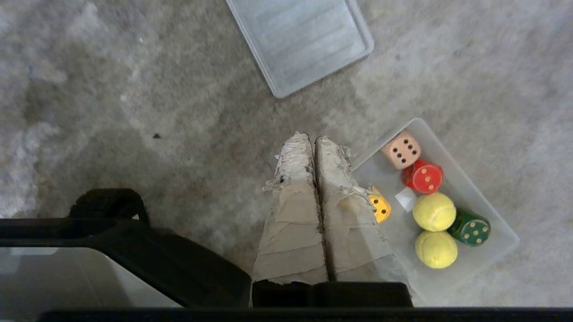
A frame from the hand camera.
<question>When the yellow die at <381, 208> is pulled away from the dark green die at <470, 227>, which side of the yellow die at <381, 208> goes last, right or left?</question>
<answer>Right</answer>
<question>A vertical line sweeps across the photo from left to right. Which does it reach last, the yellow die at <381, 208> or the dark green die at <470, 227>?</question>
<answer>The dark green die</answer>
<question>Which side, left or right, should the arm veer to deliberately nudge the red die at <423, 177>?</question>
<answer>Right</answer>
